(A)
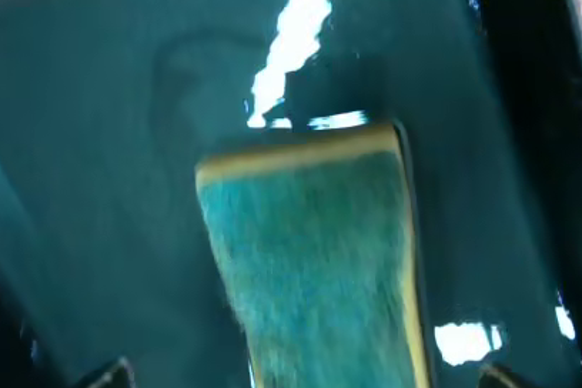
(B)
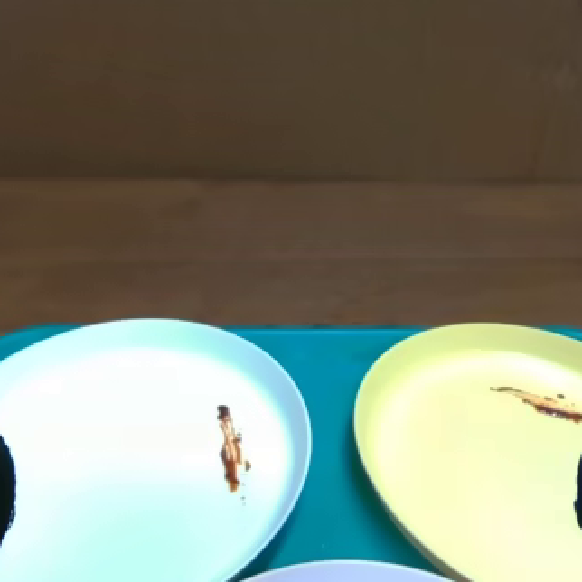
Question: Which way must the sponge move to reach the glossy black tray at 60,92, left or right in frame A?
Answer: left

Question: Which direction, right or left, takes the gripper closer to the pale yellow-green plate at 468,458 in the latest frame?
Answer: right

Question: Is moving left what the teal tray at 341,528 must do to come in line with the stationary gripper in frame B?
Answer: yes

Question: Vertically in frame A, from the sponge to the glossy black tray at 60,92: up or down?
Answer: up

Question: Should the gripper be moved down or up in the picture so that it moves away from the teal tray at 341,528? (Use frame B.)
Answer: up

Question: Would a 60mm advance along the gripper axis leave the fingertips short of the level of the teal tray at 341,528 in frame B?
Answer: yes

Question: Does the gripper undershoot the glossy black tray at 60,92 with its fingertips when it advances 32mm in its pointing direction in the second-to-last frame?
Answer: yes

